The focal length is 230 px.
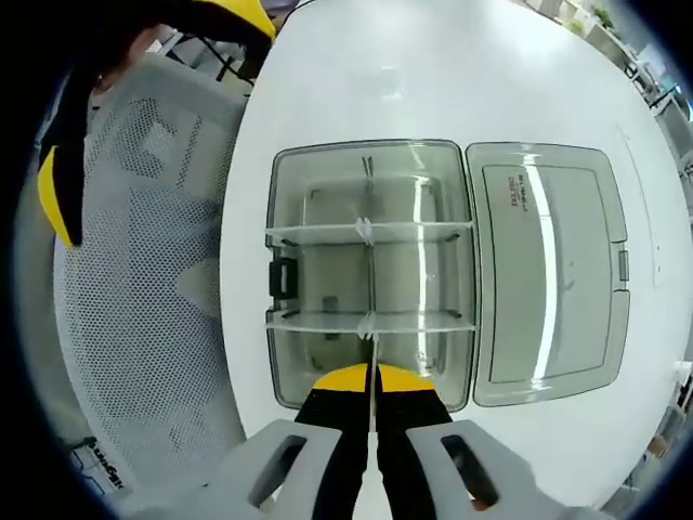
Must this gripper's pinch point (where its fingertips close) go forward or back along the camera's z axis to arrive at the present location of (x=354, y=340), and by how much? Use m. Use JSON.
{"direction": "forward", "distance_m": 0.032}

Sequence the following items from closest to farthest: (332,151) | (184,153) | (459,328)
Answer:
(459,328) → (332,151) → (184,153)

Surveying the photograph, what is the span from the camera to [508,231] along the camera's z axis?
0.118 meters

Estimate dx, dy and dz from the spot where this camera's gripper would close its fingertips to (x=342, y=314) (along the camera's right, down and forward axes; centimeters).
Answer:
(-2.7, -2.0, 2.9)

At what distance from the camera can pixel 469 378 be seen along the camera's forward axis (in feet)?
0.353

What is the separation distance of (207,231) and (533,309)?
0.939 feet

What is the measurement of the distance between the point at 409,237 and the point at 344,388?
0.327 ft

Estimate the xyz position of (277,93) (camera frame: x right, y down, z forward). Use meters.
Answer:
(-0.097, -0.189, 0.187)

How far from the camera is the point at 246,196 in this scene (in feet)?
0.590

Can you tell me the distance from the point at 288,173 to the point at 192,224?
5.17 inches

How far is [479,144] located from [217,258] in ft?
0.825

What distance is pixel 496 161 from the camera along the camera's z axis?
0.119 metres

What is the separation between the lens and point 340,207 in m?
0.168

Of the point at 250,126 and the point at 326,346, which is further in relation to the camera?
the point at 250,126

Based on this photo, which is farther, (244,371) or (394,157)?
(244,371)

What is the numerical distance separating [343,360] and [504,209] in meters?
0.151

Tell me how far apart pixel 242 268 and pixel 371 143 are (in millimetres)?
143

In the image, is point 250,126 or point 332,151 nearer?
point 332,151

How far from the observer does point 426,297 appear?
0.516 ft

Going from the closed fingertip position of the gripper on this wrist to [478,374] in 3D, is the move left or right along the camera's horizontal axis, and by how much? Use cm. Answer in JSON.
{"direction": "right", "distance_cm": 5.6}

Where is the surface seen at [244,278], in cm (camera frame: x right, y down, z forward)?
(-10.3, 1.3, 17.5)

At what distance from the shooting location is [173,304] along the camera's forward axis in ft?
0.518

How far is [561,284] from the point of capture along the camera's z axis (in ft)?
0.333

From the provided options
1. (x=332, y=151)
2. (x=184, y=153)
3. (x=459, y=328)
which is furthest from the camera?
(x=184, y=153)

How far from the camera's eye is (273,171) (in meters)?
0.126

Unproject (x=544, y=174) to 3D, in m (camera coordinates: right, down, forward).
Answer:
(0.116, -0.058, 0.106)

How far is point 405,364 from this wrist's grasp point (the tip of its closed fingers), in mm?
38
